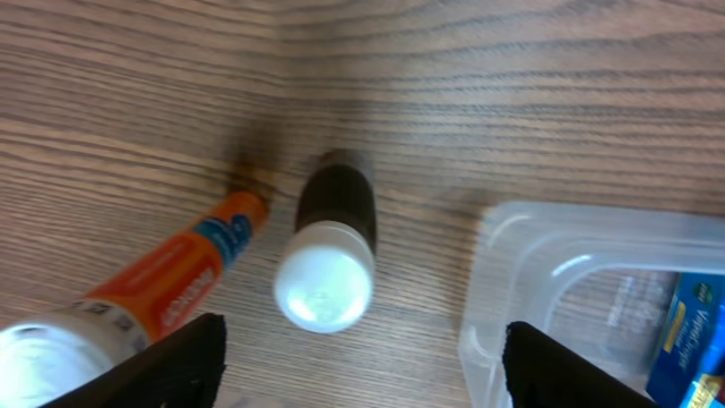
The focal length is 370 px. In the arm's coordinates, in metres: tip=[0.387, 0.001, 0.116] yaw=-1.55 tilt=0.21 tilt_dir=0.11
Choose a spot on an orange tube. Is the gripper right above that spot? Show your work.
Orange tube: at (170, 278)
Where the gripper would land: (362, 310)
Error right in the picture ≈ -0.063 m
Error up in the picture ≈ 0.002 m
Picture right, in the arm's axes = (cos(yaw), sin(yaw)) = (cos(-1.55), sin(-1.55)) = (0.021, -1.000)
Picture up, in the arm's axes = (-sin(yaw), cos(yaw)) = (1.000, 0.021)
Move = error right * picture right + error up * picture up = -0.063 * (0.021, -1.000) + 0.002 * (1.000, 0.021) = (0.001, 0.063) m
New position = tip + move = (0.387, 0.001) + (0.001, 0.063) = (0.388, 0.064) m
Distance to move = sqrt(0.001^2 + 0.063^2) = 0.063 m
Lined up (within 0.02 m)? 0.063 >= 0.02, so no
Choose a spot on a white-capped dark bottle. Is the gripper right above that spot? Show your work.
White-capped dark bottle: at (329, 266)
Where the gripper would land: (362, 310)
Error right in the picture ≈ -0.009 m
Error up in the picture ≈ 0.014 m
Picture right, in the arm's axes = (cos(yaw), sin(yaw)) = (cos(-1.55), sin(-1.55)) = (0.021, -1.000)
Picture up, in the arm's axes = (-sin(yaw), cos(yaw)) = (1.000, 0.021)
Move = error right * picture right + error up * picture up = -0.009 * (0.021, -1.000) + 0.014 * (1.000, 0.021) = (0.014, 0.009) m
New position = tip + move = (0.387, 0.001) + (0.014, 0.009) = (0.401, 0.010) m
Distance to move = sqrt(0.014^2 + 0.009^2) = 0.017 m
Lined up (within 0.02 m)? 0.017 < 0.02, so yes
